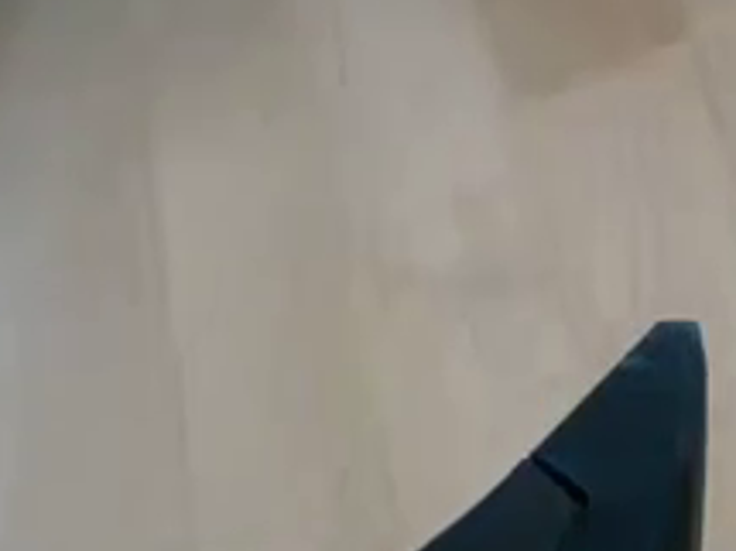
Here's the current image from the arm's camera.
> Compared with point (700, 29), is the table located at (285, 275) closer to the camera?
no
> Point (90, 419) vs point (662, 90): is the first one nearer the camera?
no
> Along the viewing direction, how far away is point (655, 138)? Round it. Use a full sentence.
Point (655, 138) has a depth from the camera of 23 centimeters.
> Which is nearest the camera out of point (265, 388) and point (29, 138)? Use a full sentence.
The nearer to the camera, of point (265, 388) and point (29, 138), is point (265, 388).
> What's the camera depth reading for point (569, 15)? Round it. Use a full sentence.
Seen from the camera, point (569, 15) lies at a depth of 25 centimeters.
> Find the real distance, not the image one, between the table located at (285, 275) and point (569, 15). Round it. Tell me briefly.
Straight-line distance, the table located at (285, 275) to point (569, 15): 9 centimeters.
